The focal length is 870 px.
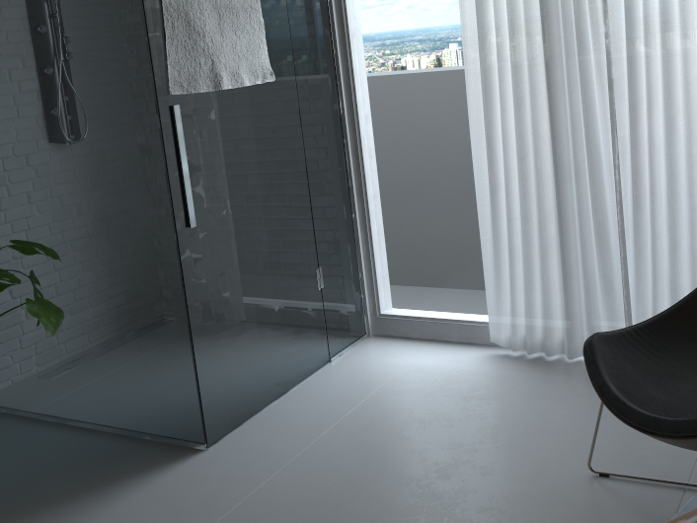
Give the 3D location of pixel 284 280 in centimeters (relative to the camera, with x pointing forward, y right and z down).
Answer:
(370, -27, 8)

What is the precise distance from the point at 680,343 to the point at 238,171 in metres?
1.72

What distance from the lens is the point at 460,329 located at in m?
4.03

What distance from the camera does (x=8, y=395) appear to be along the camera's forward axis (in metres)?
3.90

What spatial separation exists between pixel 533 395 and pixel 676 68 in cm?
136

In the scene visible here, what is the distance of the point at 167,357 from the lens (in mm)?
3326

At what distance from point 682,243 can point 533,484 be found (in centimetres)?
117

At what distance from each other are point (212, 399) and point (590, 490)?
140 centimetres

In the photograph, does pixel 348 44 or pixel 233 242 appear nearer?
pixel 233 242

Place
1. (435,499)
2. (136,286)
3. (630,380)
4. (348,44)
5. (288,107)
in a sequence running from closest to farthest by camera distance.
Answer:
1. (630,380)
2. (435,499)
3. (136,286)
4. (288,107)
5. (348,44)

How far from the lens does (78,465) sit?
3.36m

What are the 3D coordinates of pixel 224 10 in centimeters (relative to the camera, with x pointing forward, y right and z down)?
(327, -48, -96)

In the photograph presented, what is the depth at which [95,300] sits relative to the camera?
345cm

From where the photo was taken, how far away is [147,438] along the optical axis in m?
3.50

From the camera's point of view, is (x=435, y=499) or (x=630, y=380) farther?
(x=435, y=499)

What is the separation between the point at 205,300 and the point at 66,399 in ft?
2.80

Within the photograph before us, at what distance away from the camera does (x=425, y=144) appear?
3.92 meters

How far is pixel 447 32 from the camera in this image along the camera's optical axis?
3709 millimetres

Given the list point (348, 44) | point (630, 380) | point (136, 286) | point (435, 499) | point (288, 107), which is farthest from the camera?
point (348, 44)

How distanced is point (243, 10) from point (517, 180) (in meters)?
1.33

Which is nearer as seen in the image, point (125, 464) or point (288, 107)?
point (125, 464)

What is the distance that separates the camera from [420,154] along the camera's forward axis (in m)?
3.95

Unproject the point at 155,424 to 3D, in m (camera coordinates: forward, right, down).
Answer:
(3.46, -0.73, 0.61)
